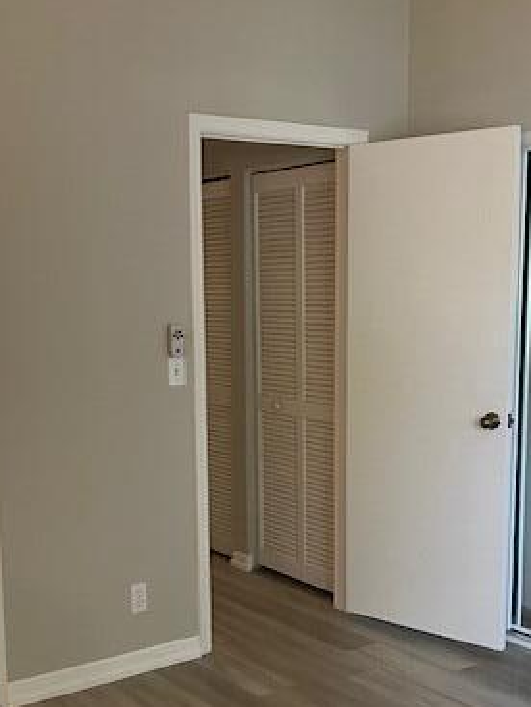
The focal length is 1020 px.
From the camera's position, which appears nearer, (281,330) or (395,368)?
(395,368)

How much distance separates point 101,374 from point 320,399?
140 centimetres

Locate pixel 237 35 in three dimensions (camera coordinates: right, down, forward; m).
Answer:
(-0.11, -1.21, 4.06)

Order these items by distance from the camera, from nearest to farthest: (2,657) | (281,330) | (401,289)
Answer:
(2,657)
(401,289)
(281,330)

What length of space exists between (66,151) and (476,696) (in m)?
2.45

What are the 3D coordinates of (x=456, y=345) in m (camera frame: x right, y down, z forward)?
(0.76, -0.03, 4.10)

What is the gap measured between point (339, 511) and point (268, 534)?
735mm

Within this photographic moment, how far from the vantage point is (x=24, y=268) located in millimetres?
3584

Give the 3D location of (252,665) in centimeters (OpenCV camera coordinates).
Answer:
(-5, 124, 399)

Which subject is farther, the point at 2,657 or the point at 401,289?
the point at 401,289

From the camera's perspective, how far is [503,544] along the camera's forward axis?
4.01 metres

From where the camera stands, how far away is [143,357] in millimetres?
3885

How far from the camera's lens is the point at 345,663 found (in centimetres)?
400

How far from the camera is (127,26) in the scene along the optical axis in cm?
379

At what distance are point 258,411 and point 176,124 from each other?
184 centimetres

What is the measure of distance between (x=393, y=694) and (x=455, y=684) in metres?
0.26

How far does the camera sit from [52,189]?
3.63m

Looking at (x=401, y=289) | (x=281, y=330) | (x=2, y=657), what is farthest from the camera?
(x=281, y=330)

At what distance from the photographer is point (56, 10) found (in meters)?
3.62

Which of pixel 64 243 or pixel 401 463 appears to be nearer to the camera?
pixel 64 243

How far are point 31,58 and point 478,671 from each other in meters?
2.78

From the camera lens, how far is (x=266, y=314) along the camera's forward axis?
5.18m

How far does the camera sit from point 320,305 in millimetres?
4824
